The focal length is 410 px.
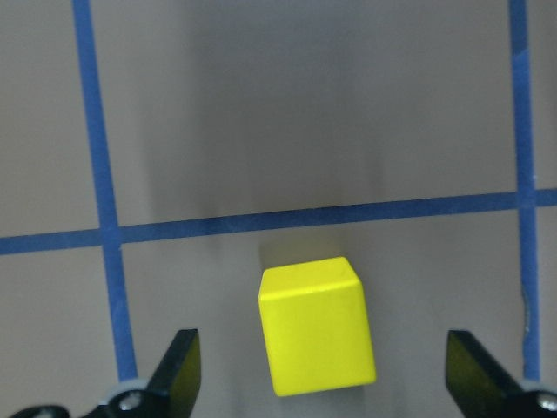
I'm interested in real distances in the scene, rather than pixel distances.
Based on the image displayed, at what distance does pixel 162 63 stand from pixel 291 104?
0.232ft

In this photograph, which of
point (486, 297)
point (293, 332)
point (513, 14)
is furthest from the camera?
point (486, 297)

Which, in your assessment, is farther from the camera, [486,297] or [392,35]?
[486,297]

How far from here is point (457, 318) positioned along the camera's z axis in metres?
0.24

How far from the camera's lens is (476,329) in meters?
0.24

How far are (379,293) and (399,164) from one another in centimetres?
7.5

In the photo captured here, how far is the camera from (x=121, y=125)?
8.52 inches

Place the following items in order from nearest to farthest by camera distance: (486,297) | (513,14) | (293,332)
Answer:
(293,332), (513,14), (486,297)

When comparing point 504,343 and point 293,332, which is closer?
point 293,332

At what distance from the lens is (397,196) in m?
0.22

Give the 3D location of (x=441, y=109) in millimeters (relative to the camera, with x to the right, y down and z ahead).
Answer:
(83, -53, 217)

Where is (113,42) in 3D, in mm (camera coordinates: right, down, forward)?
(-89, -86, 211)

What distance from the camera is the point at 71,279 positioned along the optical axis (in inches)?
8.87

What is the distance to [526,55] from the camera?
214 mm

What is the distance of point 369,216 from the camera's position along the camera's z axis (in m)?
0.23

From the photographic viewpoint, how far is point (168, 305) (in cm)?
23.5

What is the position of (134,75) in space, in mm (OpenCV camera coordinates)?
(-79, -70, 213)

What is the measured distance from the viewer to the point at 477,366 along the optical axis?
11.7 centimetres

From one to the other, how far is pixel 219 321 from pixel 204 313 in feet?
0.03

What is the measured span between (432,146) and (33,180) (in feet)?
0.71

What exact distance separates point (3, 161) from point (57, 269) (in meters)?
0.06

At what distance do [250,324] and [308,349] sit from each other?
0.06m
